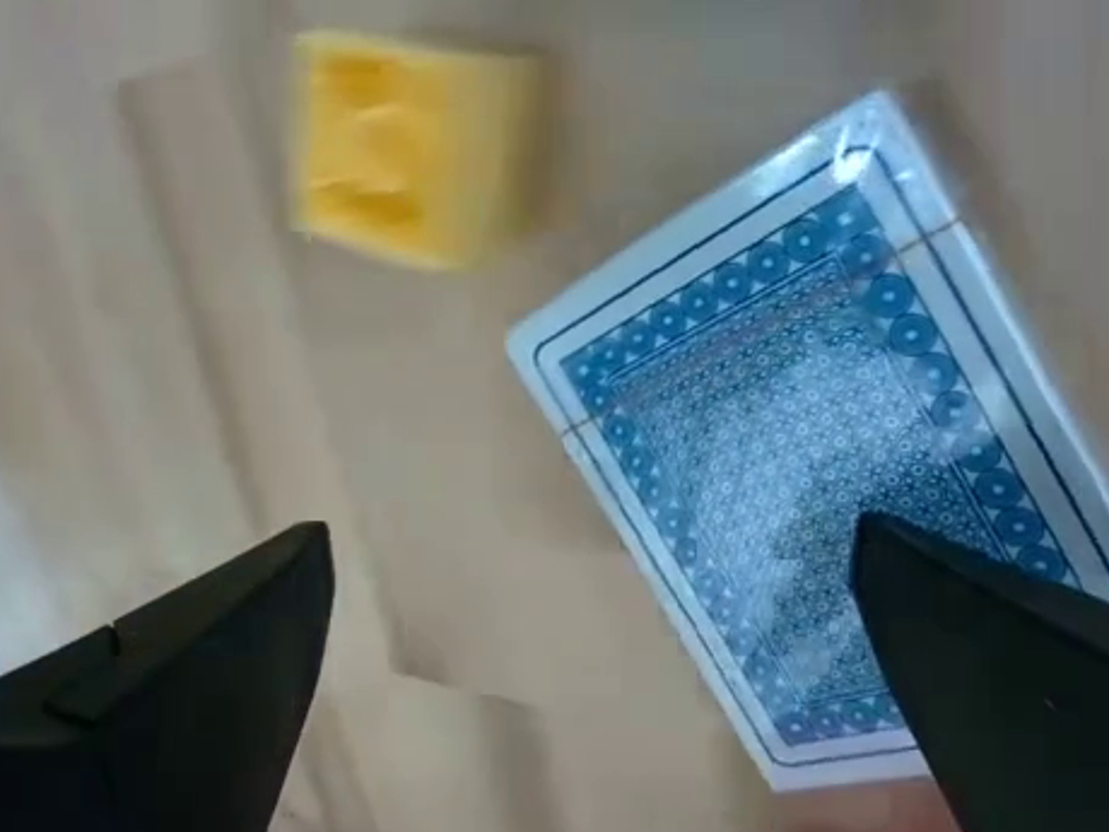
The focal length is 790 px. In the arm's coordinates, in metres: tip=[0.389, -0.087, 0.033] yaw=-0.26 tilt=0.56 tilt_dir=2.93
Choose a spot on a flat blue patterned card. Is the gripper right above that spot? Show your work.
Flat blue patterned card: at (832, 435)
Going straight down, the gripper lands at: (693, 483)
Error right in the picture ≈ 0.021 m
Error up in the picture ≈ 0.013 m
Picture right, in the arm's axes = (cos(yaw), sin(yaw)) = (cos(-0.26), sin(-0.26)) = (0.966, -0.257)
Picture up, in the arm's axes = (-sin(yaw), cos(yaw)) = (0.257, 0.966)
Move = error right × picture right + error up × picture up = 0.021 × (0.966, -0.257) + 0.013 × (0.257, 0.966) = (0.024, 0.007) m
Goal = tip + move = (0.389, -0.087) + (0.024, 0.007) = (0.413, -0.080) m
Distance to move = √(0.024² + 0.007²) = 0.025 m
Lined up (within 0.02 m)? 0.025 ≥ 0.02, so no
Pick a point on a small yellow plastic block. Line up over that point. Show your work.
Small yellow plastic block: at (411, 145)
Going straight down, the gripper lands at: (693, 483)
Error right in the picture ≈ -0.047 m
Error up in the picture ≈ 0.053 m
Picture right, in the arm's axes = (cos(yaw), sin(yaw)) = (cos(-0.26), sin(-0.26)) = (0.966, -0.257)
Picture up, in the arm's axes = (-sin(yaw), cos(yaw)) = (0.257, 0.966)
Move = error right × picture right + error up × picture up = -0.047 × (0.966, -0.257) + 0.053 × (0.257, 0.966) = (-0.032, 0.063) m
Goal = tip + move = (0.389, -0.087) + (-0.032, 0.063) = (0.357, -0.024) m
Distance to move = √((-0.032)² + 0.063²) = 0.071 m
Lined up before the move (within 0.02 m)? 0.071 ≥ 0.02, so no
